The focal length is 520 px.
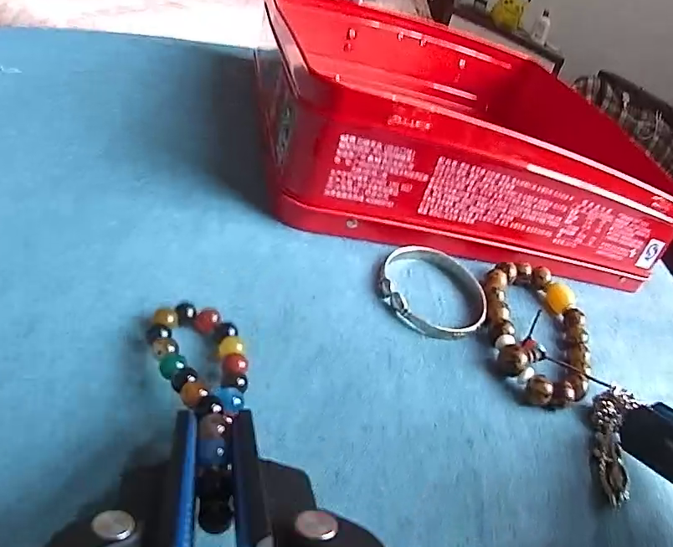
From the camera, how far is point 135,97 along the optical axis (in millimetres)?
283

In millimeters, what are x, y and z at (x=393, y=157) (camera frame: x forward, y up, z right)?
(208, 47, 25)

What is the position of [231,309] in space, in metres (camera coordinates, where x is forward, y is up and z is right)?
(0.175, -0.012, -0.036)

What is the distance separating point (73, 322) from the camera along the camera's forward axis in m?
0.148

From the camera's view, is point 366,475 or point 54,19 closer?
point 366,475

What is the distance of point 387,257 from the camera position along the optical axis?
0.222m

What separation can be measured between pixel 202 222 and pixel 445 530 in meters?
0.149

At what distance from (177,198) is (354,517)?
0.150 m

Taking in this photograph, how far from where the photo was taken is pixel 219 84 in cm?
33.5

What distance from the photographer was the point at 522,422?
17.9 cm

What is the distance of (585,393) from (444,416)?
7.1 cm

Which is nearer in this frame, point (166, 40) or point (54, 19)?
point (166, 40)

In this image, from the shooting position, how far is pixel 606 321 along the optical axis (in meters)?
0.256

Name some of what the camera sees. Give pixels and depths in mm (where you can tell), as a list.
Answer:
- brown wooden bead bracelet (536, 339)
- silver bangle (433, 289)
- open red tin box (453, 155): 211 mm
- multicoloured bead bracelet (199, 353)

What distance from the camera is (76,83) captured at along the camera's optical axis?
282 mm

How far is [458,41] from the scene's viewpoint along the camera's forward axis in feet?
1.320

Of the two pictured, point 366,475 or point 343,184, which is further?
point 343,184

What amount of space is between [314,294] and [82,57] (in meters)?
0.273
